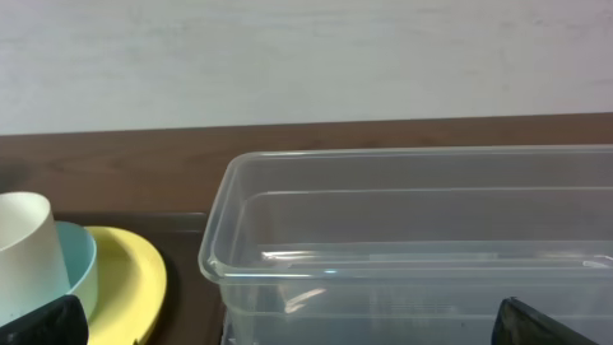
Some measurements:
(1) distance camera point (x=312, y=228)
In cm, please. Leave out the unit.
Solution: 34.4
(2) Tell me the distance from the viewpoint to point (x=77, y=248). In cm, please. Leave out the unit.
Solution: 30.5
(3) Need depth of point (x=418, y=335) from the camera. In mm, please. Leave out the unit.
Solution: 233
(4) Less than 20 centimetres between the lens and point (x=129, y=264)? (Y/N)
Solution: N
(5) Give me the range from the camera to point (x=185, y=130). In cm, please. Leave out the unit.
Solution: 60.9
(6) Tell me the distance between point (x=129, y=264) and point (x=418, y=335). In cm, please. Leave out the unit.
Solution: 23.7
